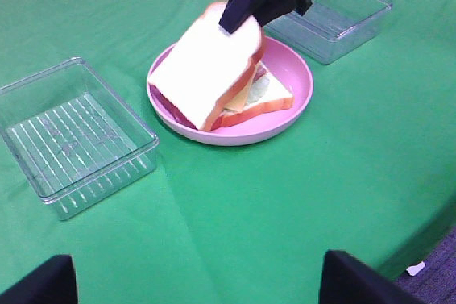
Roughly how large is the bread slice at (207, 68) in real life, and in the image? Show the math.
Actual size ≈ 13.3 cm
Opposite edges: (176, 107), (250, 16)
Size in pixels = √((250 − 176)² + (107 − 16)²) = 117 px
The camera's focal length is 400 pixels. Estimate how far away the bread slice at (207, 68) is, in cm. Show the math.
Distance = focal length × actual size / size in pixels = 400 × 13.3 / 117 = 45.5 cm
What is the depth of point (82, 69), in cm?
52.0
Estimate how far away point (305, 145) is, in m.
0.478
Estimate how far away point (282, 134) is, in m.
0.491
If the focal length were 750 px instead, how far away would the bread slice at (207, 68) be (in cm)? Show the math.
Distance = focal length × actual size / size in pixels = 750 × 13.3 / 117 = 85.3 cm
